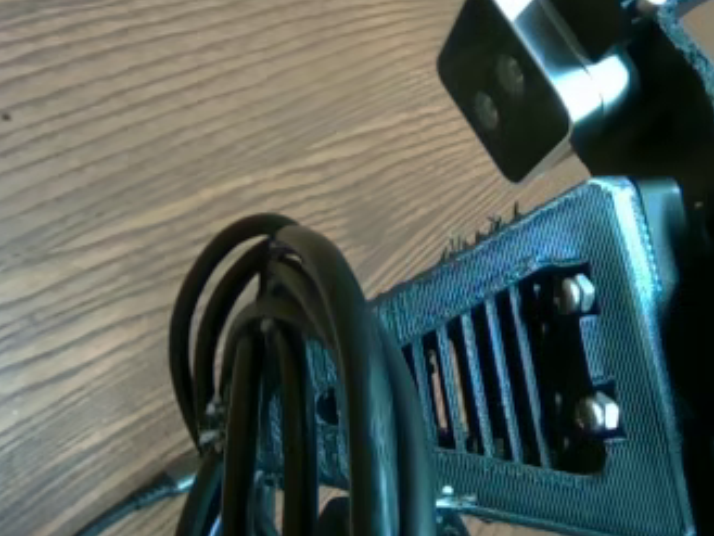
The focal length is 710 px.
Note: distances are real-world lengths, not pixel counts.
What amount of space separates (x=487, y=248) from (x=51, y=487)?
0.191m

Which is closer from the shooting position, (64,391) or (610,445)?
(610,445)

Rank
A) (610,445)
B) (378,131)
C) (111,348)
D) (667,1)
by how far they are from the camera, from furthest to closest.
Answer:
1. (378,131)
2. (111,348)
3. (667,1)
4. (610,445)

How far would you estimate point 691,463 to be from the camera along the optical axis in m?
0.114

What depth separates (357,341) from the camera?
90 mm

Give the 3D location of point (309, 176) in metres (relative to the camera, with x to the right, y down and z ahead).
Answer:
(-0.027, -0.052, 0.413)

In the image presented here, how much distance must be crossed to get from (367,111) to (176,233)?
202 mm

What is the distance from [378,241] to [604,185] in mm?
306

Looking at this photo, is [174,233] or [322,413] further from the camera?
[174,233]

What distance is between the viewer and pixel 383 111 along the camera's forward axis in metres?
0.501

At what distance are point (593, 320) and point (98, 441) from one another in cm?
20.4

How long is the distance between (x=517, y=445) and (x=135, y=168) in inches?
10.20

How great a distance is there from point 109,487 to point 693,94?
228 mm

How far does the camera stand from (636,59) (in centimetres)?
15.2

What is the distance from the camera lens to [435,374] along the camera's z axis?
0.418ft

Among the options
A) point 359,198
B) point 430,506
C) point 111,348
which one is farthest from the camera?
point 359,198

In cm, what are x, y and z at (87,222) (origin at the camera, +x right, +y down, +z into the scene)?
(-11.2, -1.9, 30.4)

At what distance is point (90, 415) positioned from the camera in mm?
266

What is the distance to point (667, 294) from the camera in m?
0.121

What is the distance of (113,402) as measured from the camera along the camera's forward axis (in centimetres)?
27.4

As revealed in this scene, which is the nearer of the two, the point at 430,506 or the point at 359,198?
the point at 430,506

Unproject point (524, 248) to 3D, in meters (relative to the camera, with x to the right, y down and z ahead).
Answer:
(0.030, -0.004, 0.126)

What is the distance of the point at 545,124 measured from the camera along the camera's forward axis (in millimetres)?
161
